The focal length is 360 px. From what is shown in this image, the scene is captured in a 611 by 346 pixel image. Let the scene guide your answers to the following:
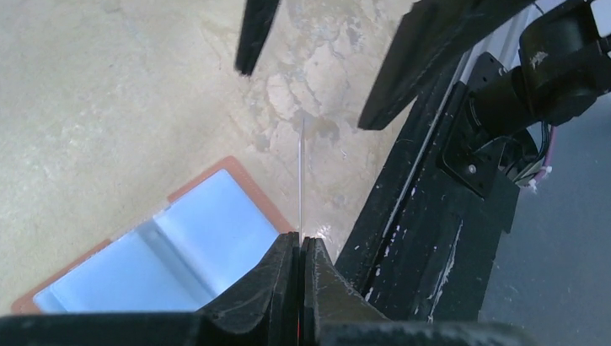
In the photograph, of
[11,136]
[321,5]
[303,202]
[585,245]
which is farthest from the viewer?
[585,245]

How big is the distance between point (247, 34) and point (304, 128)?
0.200m

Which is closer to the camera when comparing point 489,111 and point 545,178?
point 489,111

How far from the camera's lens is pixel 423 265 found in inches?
12.79

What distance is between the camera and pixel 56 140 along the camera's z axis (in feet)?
0.795

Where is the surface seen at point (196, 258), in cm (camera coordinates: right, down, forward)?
(-7.3, 5.7, 24.5)

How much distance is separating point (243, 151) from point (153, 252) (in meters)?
0.103

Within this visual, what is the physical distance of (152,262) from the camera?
0.756 feet

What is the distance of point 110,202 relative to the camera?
0.243 m

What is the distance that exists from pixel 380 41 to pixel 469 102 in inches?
4.77

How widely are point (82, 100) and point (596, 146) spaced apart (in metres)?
0.637

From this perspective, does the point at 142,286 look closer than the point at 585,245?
Yes

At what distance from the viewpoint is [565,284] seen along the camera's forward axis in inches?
15.44

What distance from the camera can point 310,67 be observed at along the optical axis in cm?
34.9

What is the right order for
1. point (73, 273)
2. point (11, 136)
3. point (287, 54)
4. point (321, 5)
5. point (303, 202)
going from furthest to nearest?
point (321, 5)
point (287, 54)
point (303, 202)
point (11, 136)
point (73, 273)

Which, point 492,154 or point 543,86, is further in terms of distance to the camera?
point 492,154

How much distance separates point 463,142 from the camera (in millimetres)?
387

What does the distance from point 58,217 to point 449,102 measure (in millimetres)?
383

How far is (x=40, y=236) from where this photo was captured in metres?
0.222

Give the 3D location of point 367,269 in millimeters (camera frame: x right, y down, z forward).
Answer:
(54, 83, 309)

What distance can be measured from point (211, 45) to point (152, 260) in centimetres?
18.3

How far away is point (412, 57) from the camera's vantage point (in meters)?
0.131

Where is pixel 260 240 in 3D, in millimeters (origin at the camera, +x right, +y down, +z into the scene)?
(-32, 49, 265)
